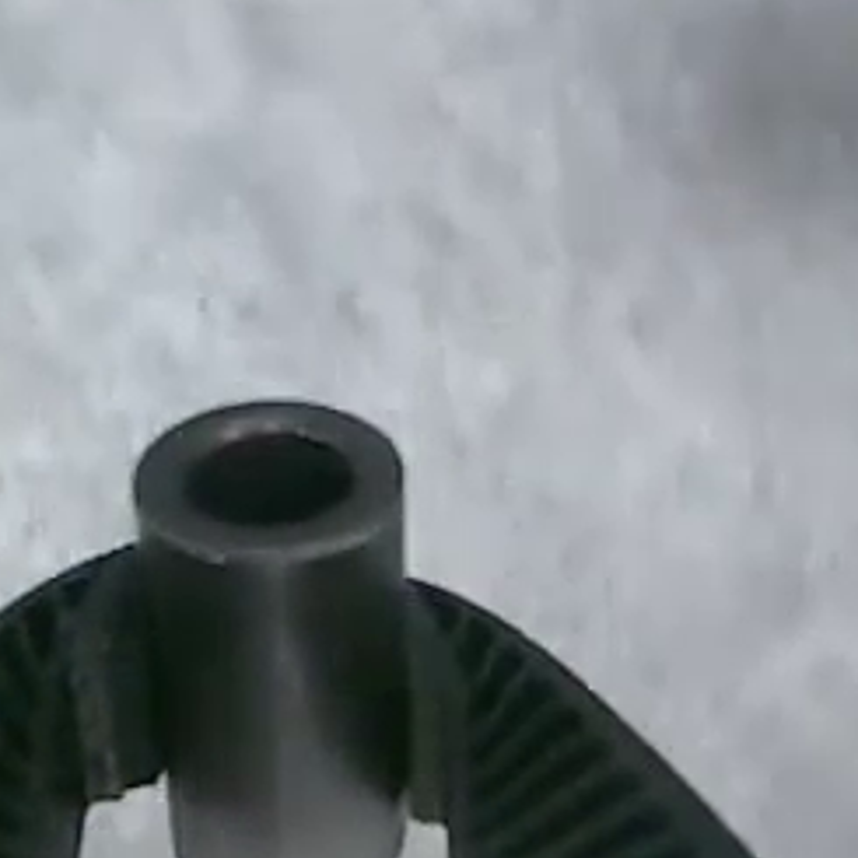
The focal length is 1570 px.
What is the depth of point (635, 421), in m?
0.20
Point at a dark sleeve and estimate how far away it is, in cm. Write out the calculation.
Pixel: (274, 705)
Endpoints: (157, 670), (405, 649)
Size in pixels = sqrt((405 - 157)^2 + (670 - 649)^2) = 249 px
Physical size: about 1.9 cm
Depth = focal length * physical size / size in pixels = 1570 * 1.9 / 249 = 12.0 cm
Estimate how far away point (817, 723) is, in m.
0.23
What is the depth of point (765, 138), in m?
0.18
